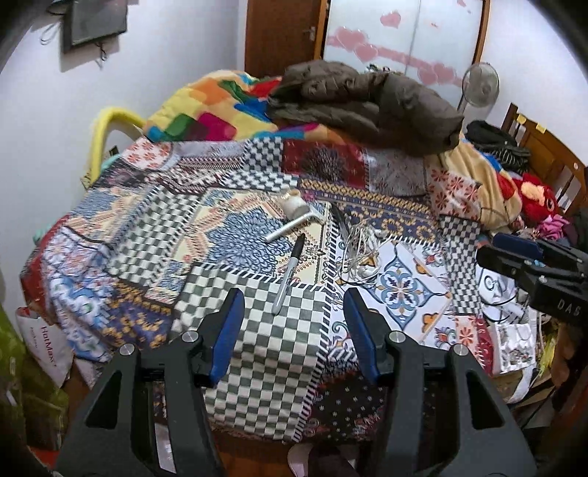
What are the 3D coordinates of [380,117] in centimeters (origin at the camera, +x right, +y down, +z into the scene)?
(19.1, -26.4, 42.5)

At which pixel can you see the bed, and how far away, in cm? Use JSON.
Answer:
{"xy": [257, 367], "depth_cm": 23.8}

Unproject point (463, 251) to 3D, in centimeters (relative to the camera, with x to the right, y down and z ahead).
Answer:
(39.7, 3.6, 41.9)

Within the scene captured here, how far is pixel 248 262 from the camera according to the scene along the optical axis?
0.305m

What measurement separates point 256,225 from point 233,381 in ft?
0.766

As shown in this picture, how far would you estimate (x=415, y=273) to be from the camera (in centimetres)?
30.9

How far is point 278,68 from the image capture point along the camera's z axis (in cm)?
212.8

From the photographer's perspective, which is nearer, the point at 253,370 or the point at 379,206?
the point at 253,370

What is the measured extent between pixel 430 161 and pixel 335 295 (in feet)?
1.410

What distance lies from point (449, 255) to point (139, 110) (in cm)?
164.5

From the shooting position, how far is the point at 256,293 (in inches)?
10.82

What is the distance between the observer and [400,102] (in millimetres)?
368

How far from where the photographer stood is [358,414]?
227mm

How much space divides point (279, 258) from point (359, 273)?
11.4 centimetres

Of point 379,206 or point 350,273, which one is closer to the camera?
point 350,273

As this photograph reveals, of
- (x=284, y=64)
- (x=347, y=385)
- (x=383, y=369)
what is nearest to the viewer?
(x=383, y=369)

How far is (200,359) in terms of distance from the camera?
0.070 meters

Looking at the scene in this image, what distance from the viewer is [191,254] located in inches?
12.10
